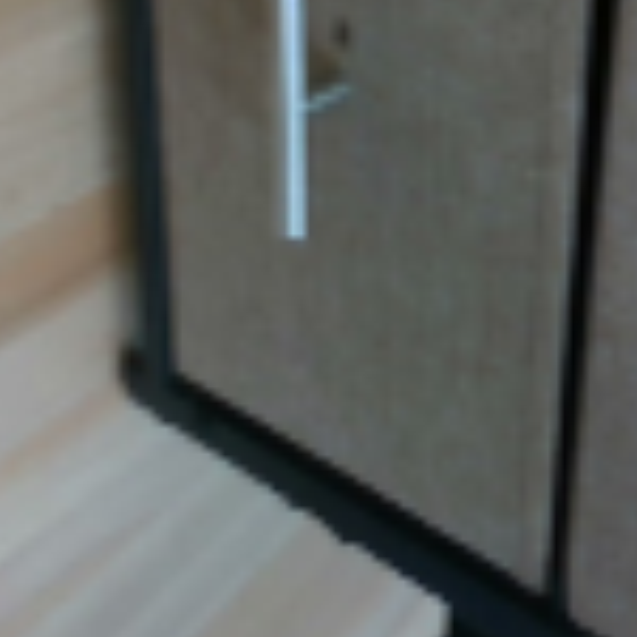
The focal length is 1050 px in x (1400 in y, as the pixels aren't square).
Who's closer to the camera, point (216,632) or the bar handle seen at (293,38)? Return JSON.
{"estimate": "bar handle seen at (293,38)"}
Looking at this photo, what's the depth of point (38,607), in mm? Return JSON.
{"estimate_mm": 507}
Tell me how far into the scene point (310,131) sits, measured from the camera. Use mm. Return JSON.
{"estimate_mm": 412}
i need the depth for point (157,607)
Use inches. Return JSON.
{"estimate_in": 22.5}
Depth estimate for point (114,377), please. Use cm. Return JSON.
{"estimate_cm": 52.0}
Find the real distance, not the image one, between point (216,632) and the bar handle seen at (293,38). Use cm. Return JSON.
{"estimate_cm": 31.3}
